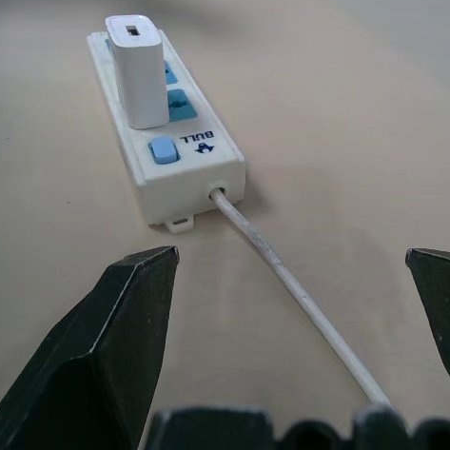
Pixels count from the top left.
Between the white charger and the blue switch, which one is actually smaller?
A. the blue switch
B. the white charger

A

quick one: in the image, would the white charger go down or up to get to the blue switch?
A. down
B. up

A

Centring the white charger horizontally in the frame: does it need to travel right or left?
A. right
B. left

A

